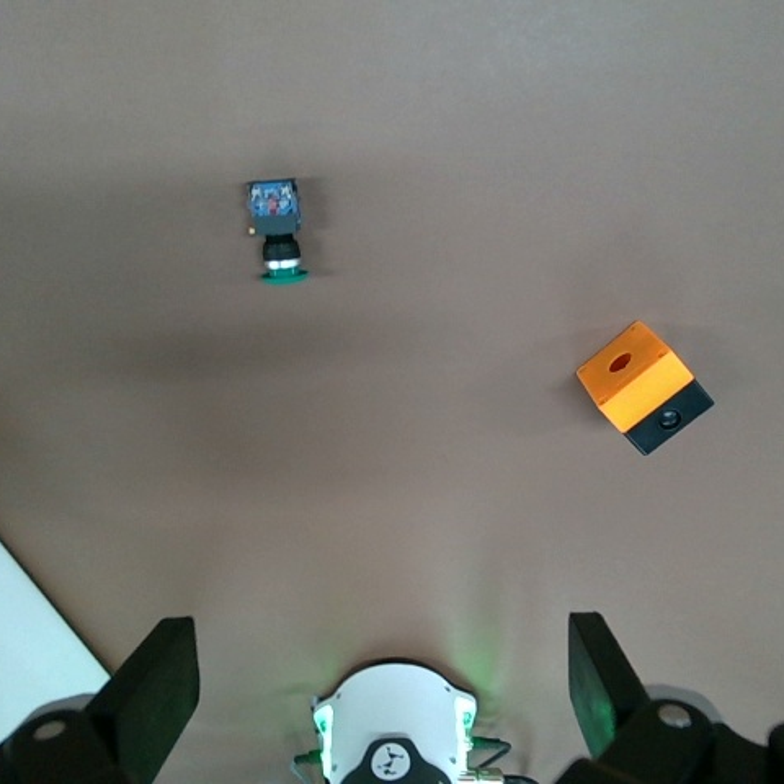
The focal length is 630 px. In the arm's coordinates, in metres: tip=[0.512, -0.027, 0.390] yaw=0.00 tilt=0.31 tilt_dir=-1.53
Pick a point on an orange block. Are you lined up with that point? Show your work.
Orange block: at (641, 386)
Spot straight below the gripper: (400, 267)
Gap right in the picture ≈ 0.189 m
Gap up in the picture ≈ -0.080 m
Picture right, in the arm's axes = (cos(yaw), sin(yaw)) = (cos(0.00), sin(0.00)) = (1.000, 0.000)
Picture up, in the arm's axes = (-sin(yaw), cos(yaw)) = (0.000, 1.000)
Move = gap right * picture right + gap up * picture up = 0.189 * (1.000, 0.000) + (-0.080) * (0.000, 1.000) = (0.189, -0.080) m
Goal = tip + move = (0.512, -0.027) + (0.189, -0.080) = (0.701, -0.107) m
Length of the move = sqrt(0.189^2 + (-0.080)^2) = 0.205 m
Lined up (within 0.02 m)? 0.205 >= 0.02, so no
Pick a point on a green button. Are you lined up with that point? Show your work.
Green button: at (276, 227)
Spot straight below the gripper: (400, 267)
Gap right in the picture ≈ -0.093 m
Gap up in the picture ≈ 0.039 m
Picture right, in the arm's axes = (cos(yaw), sin(yaw)) = (cos(0.00), sin(0.00)) = (1.000, 0.000)
Picture up, in the arm's axes = (-sin(yaw), cos(yaw)) = (0.000, 1.000)
Move = gap right * picture right + gap up * picture up = -0.093 * (1.000, 0.000) + 0.039 * (0.000, 1.000) = (-0.093, 0.039) m
Goal = tip + move = (0.512, -0.027) + (-0.093, 0.039) = (0.419, 0.012) m
Length of the move = sqrt((-0.093)^2 + 0.039^2) = 0.101 m
Lined up (within 0.02 m)? 0.101 >= 0.02, so no
